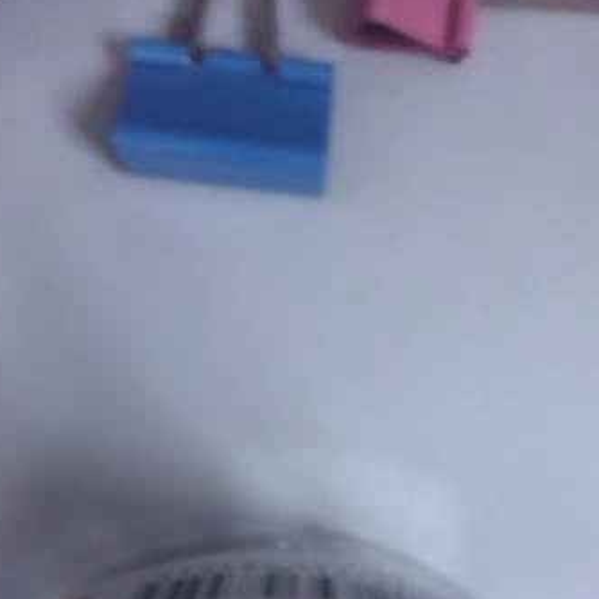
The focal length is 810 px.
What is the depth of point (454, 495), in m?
0.116
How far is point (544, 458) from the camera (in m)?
0.117
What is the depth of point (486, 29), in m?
0.109
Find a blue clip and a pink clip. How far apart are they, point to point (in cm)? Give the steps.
Blue clip: at (221, 117), depth ~ 9.9 cm
Pink clip: at (420, 4), depth ~ 10.1 cm
Difference across the image ~ 2.8 cm
Depth difference = 10.1 - 9.9 = 0.2 cm
Total distance = sqrt(difference across the image**2 + depth difference**2) = sqrt(2.8**2 + 0.2**2) = 2.8 cm
